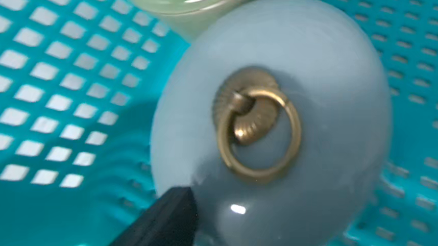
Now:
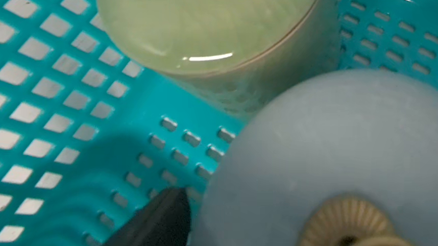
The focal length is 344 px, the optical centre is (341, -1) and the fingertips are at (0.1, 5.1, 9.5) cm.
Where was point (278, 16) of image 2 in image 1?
out of view
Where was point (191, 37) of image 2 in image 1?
out of view
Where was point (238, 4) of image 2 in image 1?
out of view
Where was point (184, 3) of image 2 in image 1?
out of view
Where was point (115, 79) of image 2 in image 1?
[137, 55]
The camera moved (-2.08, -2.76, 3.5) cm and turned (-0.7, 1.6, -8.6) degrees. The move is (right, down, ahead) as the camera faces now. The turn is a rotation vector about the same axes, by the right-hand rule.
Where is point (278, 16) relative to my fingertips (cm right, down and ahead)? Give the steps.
Match in image 1: out of view, so can't triangulate
Depth by eye ≈ 10.7 cm
Right of the camera = (x - centre x) * depth / focal length = (278 - 341) * 10.7 / 344 = -2.0 cm
Down from the camera = (y - centre y) * depth / focal length = (16 - (-1)) * 10.7 / 344 = 0.5 cm
Offset = (right, down, depth) - fingertips = (-2.0, 0.5, 10.7) - (0.1, 5.1, 9.5) = (-2.1, -4.6, 1.2) cm
Is that point where the fingertips would close? no
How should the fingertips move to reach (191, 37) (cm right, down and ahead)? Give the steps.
Match in image 1: out of view, so can't triangulate
Depth by eye ≈ 10.1 cm
Right of the camera = (x - centre x) * depth / focal length = (191 - 341) * 10.1 / 344 = -4.4 cm
Down from the camera = (y - centre y) * depth / focal length = (37 - (-1)) * 10.1 / 344 = 1.1 cm
Offset = (right, down, depth) - fingertips = (-4.4, 1.1, 10.1) - (0.1, 5.1, 9.5) = (-4.5, -4.0, 0.6) cm
Is that point where the fingertips would close? no
